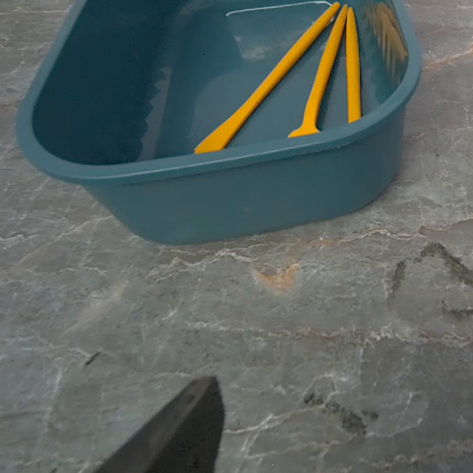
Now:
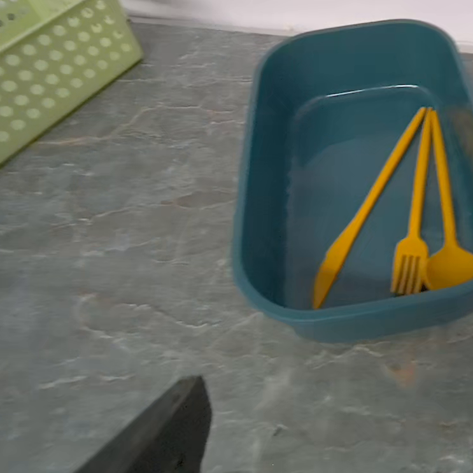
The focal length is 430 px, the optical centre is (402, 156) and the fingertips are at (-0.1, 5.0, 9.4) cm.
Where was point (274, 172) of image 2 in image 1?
[137, 56]
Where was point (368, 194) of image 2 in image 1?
[259, 87]
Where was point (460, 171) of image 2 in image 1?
[373, 62]
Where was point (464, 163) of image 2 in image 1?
[378, 54]
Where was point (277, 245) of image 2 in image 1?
[128, 138]
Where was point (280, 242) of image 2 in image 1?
[134, 137]
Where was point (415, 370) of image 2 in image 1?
[295, 275]
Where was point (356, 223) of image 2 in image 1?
[240, 115]
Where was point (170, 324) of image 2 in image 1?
out of view
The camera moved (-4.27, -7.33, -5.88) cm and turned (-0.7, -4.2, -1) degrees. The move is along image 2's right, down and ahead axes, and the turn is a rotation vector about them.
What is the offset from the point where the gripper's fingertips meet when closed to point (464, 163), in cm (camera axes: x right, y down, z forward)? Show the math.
Same point in image 1: (378, 54)
Lens distortion: small
With the camera's turn undone = (378, 54) rotated by (0.7, 4.2, 1) degrees = (411, 48)
Shift in y = 48 − 163 = -115 px
Pixels from centre = 48 − 156 = -108 px
Depth = (focal length × move down − pixels from centre × move ahead) / shift = (430 × (-7.33) − (-108) × (-5.88)) / (-115) = (-3151.9 − 635.04) / (-115) = -3786.94 / (-115) = 32.9 cm
Right of the camera = (x − centre x) × depth / focal length = (464 − 402) × 32.9 / 430 = 4.7 cm
Down from the camera = (y − centre y) × depth / focal length = (163 − 156) × 32.9 / 430 = 0.5 cm
From the fingertips = (right, down, depth) − fingertips = (4.7, 0.5, 32.9) − (-0.1, 5.0, 9.4) = (4.8, -4.5, 23.5) cm
Between the fingers? no
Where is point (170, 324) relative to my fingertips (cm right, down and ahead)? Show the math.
Same point in image 1: out of view, so can't triangulate
Depth by eye ≈ 28.5 cm
Right of the camera ≈ -15.5 cm
Down from the camera ≈ 10.5 cm
From the fingertips = (right, down, depth) − fingertips = (-15.5, 10.5, 28.5) − (-0.1, 5.0, 9.4) = (-15.4, 5.5, 19.1) cm
Between the fingers? no
